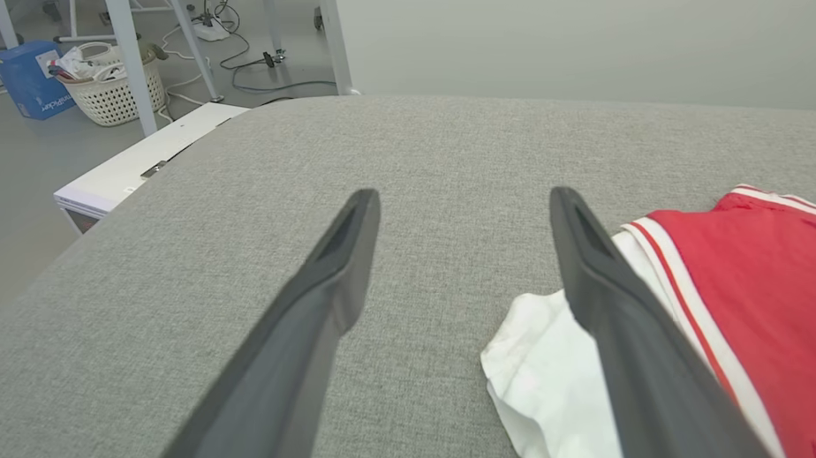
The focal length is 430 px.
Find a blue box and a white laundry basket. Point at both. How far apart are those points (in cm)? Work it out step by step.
Blue box: pixel (31, 79), depth ≈ 119.8 cm
White laundry basket: pixel (112, 93), depth ≈ 113.4 cm
Difference in the image plane ≈ 31.0 cm
Depth difference = 119.8 - 113.4 = 6.4 cm
Distance = √(difference in the image plane² + depth difference²) = √(31.0² + 6.4²) = 31.7 cm
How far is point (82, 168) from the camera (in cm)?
102.1
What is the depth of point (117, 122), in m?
1.19
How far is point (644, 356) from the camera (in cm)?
6.2
